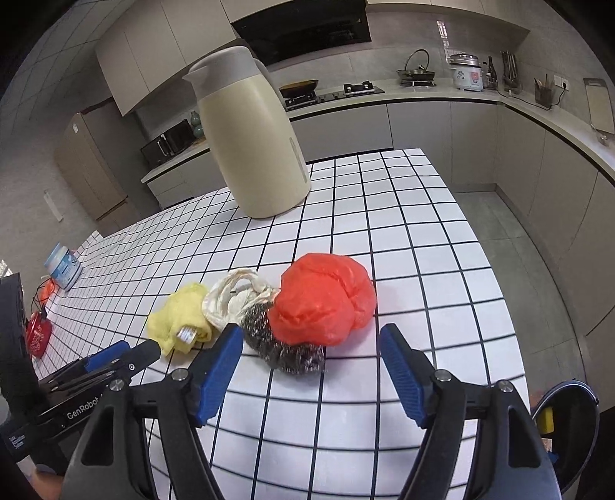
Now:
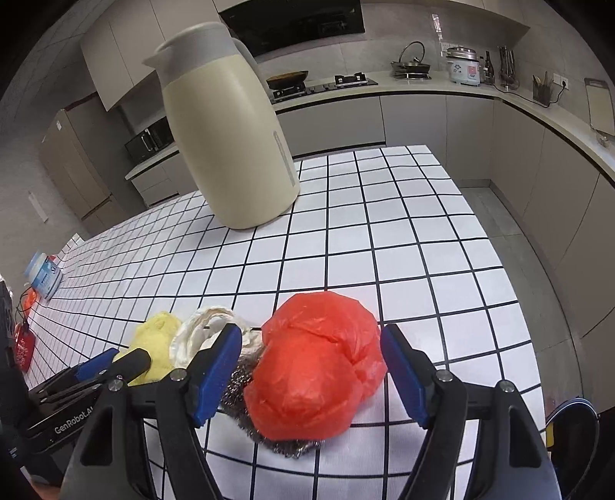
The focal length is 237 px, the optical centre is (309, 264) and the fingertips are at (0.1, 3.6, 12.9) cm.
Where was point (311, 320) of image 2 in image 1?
[318, 265]
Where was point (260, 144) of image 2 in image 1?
[278, 147]
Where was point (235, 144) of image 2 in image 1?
[259, 147]
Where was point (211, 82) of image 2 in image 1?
[239, 97]
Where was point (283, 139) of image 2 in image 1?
[296, 143]
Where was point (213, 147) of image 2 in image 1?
[241, 149]
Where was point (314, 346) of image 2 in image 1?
[321, 279]
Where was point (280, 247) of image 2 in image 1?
[294, 230]
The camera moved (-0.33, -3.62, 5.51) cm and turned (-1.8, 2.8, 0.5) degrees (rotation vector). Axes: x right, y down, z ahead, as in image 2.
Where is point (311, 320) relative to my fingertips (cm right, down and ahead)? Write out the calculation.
In image 1: (318, 265)
Lens distortion: small
With the camera's turn undone = (318, 265) rotated by (1.8, -2.8, -0.5) degrees = (306, 258)
Disparity in y = 258 - 320 = -62 px
Pixels from centre = 258 - 264 = -6 px
Depth = (focal length * move down - pixels from centre * move ahead) / disparity = (237 * (-3.62) - (-6) * 5.51) / (-62) = (-857.94 - (-33.06)) / (-62) = -824.88 / (-62) = 13.3 cm
Right of the camera = (x - centre x) * depth / focal length = (311 - 309) * 13.3 / 237 = 0.1 cm
Down from the camera = (y - centre y) * depth / focal length = (320 - 264) * 13.3 / 237 = 3.1 cm
Offset = (right, down, depth) - fingertips = (0.1, 3.1, 13.3) - (0.1, 3.6, 12.9) = (0.0, -0.5, 0.4) cm
Between the fingers? yes
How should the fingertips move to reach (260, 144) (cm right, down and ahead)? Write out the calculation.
In image 1: (278, 147)
Lens distortion: too large to triangulate
Depth by eye ~ 22.5 cm
Right of the camera ~ -5.3 cm
Down from the camera ~ -12.9 cm
Offset = (right, down, depth) - fingertips = (-5.3, -12.9, 22.5) - (0.1, 3.6, 12.9) = (-5.4, -16.5, 9.6) cm
Between the fingers? no
